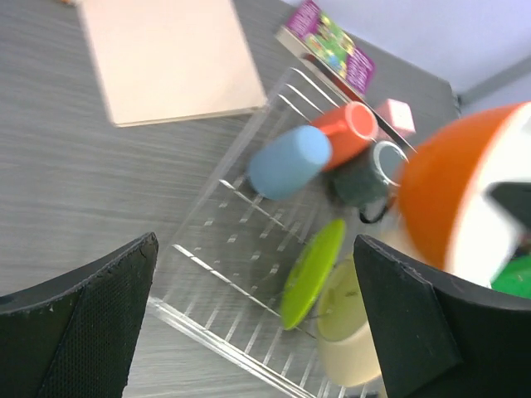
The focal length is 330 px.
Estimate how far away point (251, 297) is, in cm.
43.7
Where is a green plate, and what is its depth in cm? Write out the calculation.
Pixel: (312, 267)
Opposite edges: (283, 325), (336, 220)
Size in pixels = sqrt((336 - 283)**2 + (325 - 220)**2) = 118 px
True size ~ 13.5 cm
Distance from the camera = focal length * true size / size in pixels = 330 * 13.5 / 118 = 37.8 cm
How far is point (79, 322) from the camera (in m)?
0.084
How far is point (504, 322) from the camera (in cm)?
5.9
